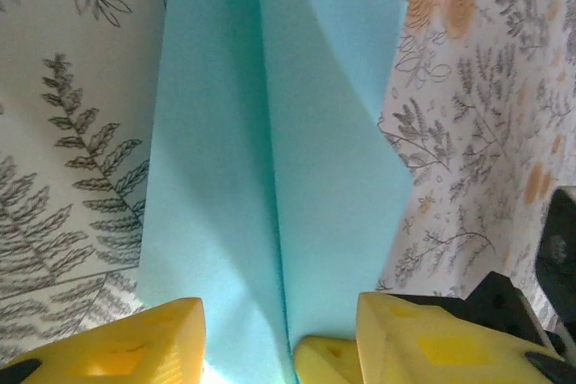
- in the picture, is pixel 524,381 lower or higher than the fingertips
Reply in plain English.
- Pixel 524,381 is lower in the picture.
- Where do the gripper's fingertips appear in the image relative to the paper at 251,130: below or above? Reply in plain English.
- The gripper's fingertips appear below the paper at 251,130 in the image.
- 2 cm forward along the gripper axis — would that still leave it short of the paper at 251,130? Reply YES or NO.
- YES.
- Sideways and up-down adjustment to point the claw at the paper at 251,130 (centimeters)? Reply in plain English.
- Depth aside, aligning with the paper at 251,130 needs a move of 0.8 cm left and 3.2 cm up.
